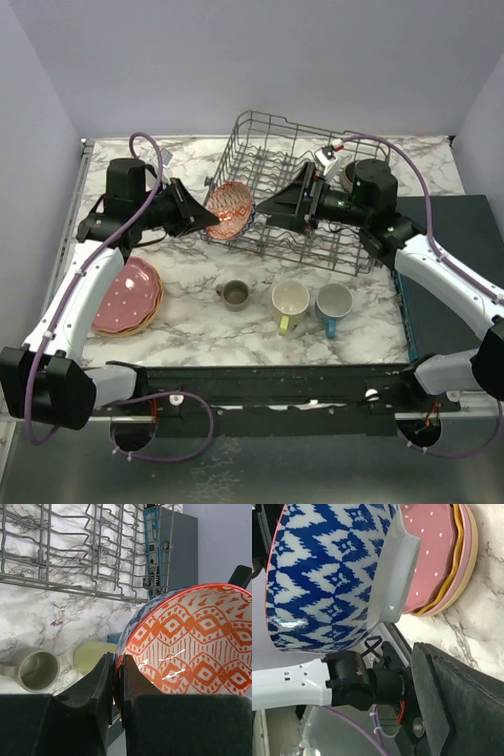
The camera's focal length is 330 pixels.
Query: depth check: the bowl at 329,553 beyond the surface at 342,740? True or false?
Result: False
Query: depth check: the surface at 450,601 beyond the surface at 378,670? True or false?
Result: False
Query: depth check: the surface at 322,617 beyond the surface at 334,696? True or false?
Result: False
